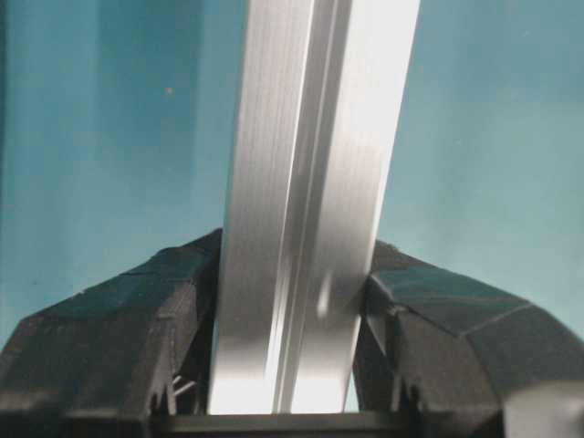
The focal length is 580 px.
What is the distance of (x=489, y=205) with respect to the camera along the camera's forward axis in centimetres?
34.5

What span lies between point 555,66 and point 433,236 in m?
0.118

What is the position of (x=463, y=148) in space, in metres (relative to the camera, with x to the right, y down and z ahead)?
(0.105, -0.039, 0.336)

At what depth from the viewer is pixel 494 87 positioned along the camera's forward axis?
12.86 inches

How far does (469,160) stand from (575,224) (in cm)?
7.8

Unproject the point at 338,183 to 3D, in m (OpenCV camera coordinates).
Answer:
(0.011, -0.006, 0.113)

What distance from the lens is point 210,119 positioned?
1.076ft

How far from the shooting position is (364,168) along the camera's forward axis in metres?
0.113

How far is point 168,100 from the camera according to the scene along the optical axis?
324 mm

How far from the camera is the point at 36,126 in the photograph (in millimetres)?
322

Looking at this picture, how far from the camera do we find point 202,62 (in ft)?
1.048

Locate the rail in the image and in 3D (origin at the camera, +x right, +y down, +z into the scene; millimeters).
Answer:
(310,183), at (6, -6, 114)

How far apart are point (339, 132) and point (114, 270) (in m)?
0.270

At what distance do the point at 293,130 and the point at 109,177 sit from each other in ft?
0.806

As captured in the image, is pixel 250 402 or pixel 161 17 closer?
pixel 250 402

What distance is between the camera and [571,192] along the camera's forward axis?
1.127 feet

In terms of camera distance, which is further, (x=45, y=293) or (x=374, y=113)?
(x=45, y=293)
